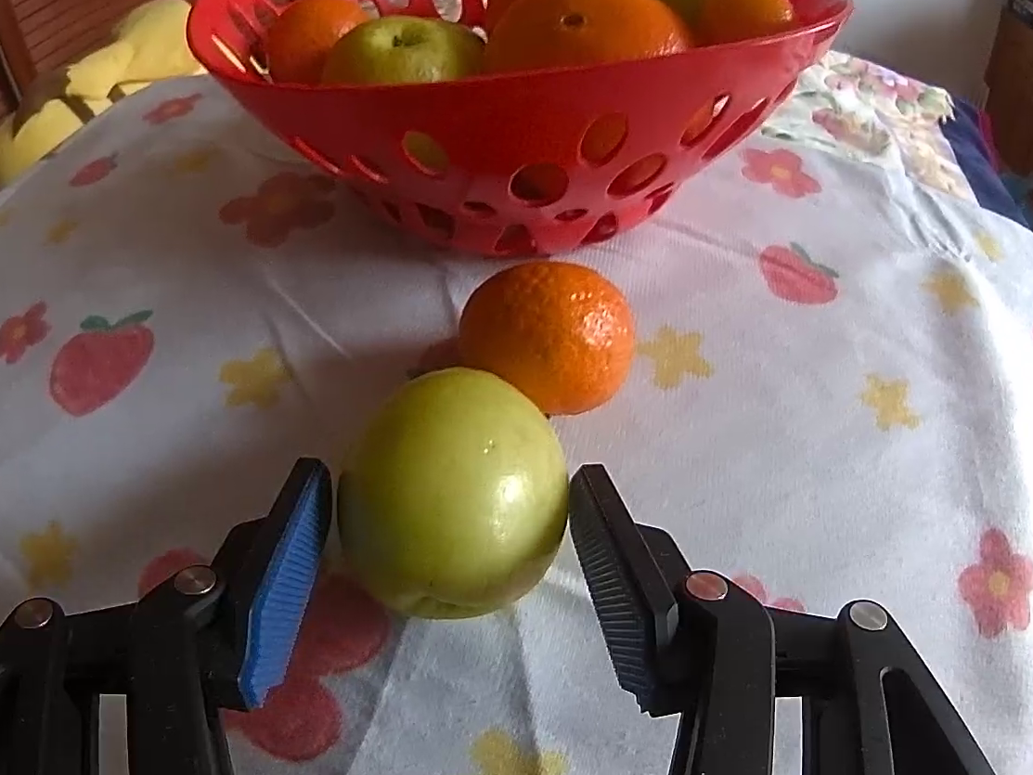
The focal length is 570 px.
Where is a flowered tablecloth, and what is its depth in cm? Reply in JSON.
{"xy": [883, 498], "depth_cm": 12.5}
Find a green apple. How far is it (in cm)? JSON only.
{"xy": [453, 492], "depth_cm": 9.5}
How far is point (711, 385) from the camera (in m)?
0.16
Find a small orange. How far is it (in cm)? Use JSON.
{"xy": [548, 334], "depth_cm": 13.0}
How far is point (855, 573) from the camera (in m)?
0.11
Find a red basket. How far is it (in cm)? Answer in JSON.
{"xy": [530, 127], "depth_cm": 11.4}
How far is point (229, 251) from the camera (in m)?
0.22
